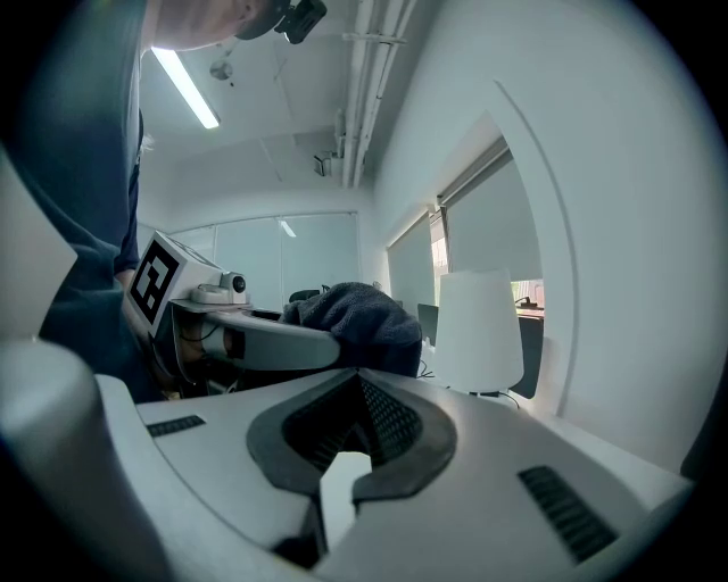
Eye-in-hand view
Prompt: Guess how far the shade at 479,330 is from the lens. In mm, please.
Response: 209 millimetres.

Prompt: The cloth at 355,321 is less than 60 millimetres from camera, true?
Response: No.

Prompt: Measured from the camera, is the surface at 512,193 farther than the surface at 324,174?
Response: No.

